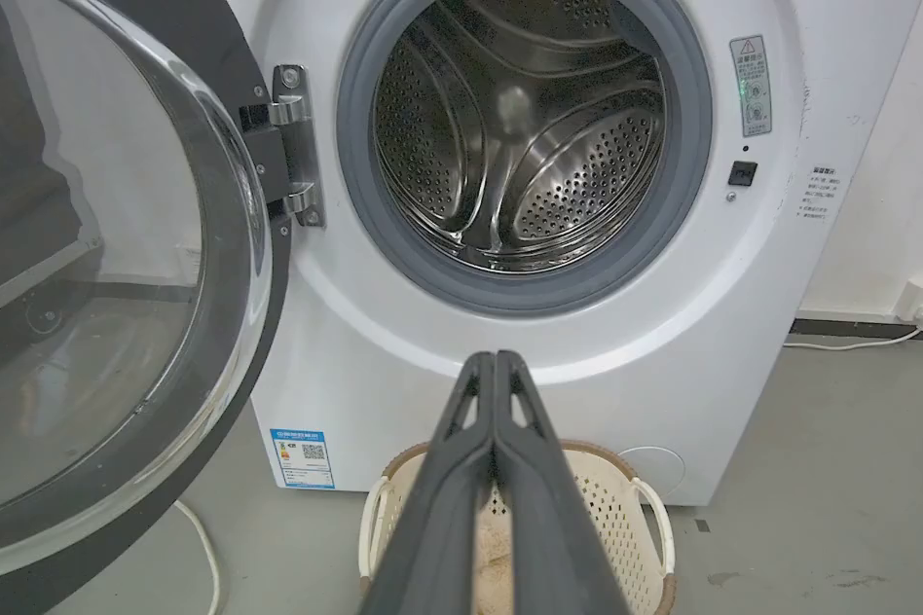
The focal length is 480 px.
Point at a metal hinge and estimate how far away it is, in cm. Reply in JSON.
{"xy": [292, 105], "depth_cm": 40.3}
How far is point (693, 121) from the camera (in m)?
0.412
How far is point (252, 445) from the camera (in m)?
0.765
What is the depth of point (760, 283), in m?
0.478
